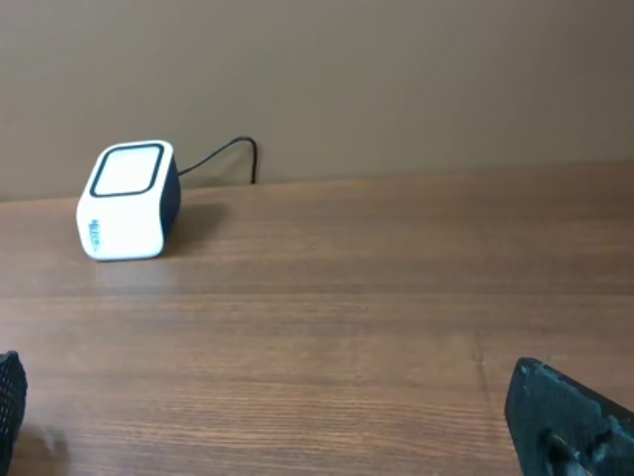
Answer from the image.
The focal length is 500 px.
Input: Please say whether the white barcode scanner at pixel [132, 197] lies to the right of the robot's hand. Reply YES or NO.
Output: NO
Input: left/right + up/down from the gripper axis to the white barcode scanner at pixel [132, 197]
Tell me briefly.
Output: Shift 5.4 in left and 5.5 in down.
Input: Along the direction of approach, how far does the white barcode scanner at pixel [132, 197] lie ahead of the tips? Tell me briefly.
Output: 15.2 in ahead.
